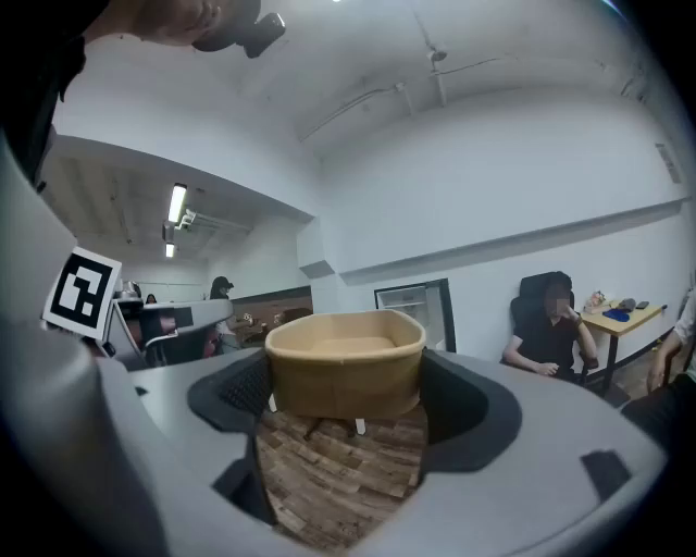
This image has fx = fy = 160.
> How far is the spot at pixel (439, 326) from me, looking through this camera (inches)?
Around 26.8 in
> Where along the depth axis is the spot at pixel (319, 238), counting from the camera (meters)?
Around 1.647 m
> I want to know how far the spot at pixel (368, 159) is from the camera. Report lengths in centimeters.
Around 157.9 cm
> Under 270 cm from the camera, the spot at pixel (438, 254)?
Yes
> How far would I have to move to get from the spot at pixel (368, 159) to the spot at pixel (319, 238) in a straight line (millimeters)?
Around 1035 mm
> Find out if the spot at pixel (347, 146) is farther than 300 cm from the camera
No
